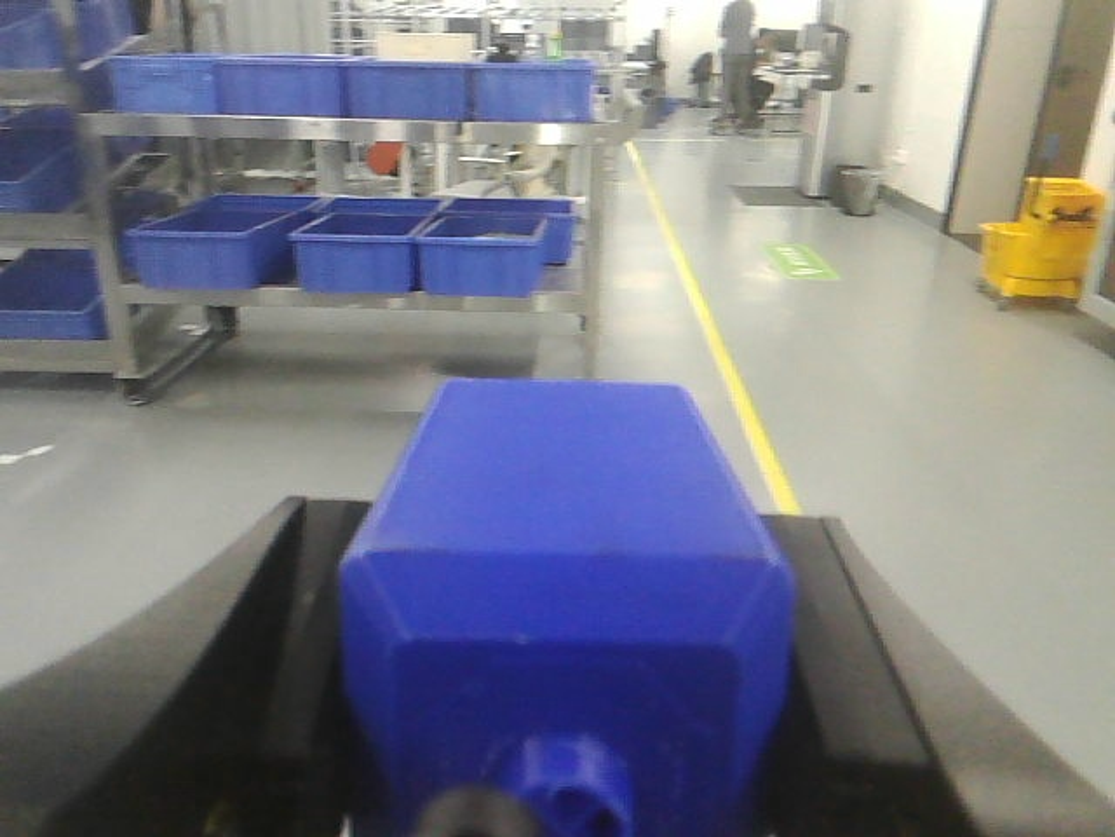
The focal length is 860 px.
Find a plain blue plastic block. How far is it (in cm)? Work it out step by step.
Position in the image: (567, 583)
Opposite edges: (342, 608), (791, 608)
Apparent size = 791 - 342 = 449 px
Real size ≈ 4.2 cm
Depth = focal length · real size / apparent size = 860 · 4.2 / 449 = 8.0 cm
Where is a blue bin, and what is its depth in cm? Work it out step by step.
Position in the image: (471, 253)
Opposite edges: (420, 255), (542, 255)
Apparent size = 542 - 420 = 122 px
Real size ≈ 34.5 cm
Depth = focal length · real size / apparent size = 860 · 34.5 / 122 = 243.2 cm
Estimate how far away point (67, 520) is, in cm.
207.6
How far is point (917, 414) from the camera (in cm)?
266.9
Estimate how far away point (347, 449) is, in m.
2.441
